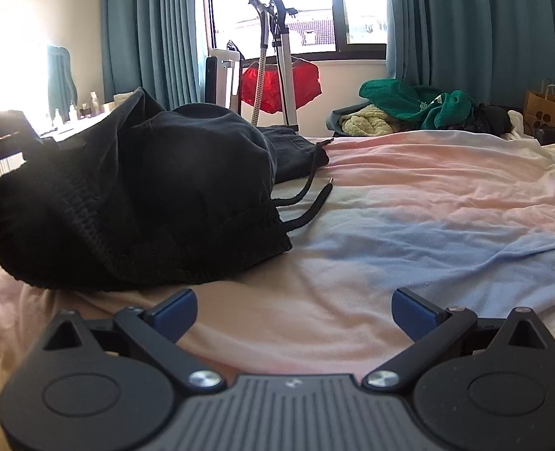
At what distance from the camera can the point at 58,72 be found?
128.2cm

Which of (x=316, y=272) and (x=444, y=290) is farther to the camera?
(x=316, y=272)

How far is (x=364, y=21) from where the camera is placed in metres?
1.516

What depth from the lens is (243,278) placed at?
290 millimetres

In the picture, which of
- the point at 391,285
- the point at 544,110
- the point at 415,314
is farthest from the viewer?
the point at 544,110

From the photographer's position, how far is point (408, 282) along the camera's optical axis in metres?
0.249

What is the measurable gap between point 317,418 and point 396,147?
58.3 centimetres

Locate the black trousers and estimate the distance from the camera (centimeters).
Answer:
(138, 194), 30.5 centimeters

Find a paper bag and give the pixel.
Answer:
(547,108)

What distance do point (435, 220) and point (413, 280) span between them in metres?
0.140

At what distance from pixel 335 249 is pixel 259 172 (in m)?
0.113

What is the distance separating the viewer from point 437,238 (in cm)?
31.4

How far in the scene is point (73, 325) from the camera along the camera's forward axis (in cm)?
7.1

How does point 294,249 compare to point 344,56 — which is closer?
point 294,249

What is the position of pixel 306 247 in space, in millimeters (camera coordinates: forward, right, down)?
(325, 31, 24)

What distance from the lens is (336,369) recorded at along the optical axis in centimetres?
18.2

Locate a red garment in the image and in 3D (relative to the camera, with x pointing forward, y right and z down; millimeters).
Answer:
[270,89], at (1331, -39, -635)

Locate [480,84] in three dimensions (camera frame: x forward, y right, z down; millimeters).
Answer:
(1336, 1162, -815)

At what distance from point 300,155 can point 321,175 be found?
0.164 ft

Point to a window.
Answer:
(290, 1)

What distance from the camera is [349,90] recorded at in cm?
167.6
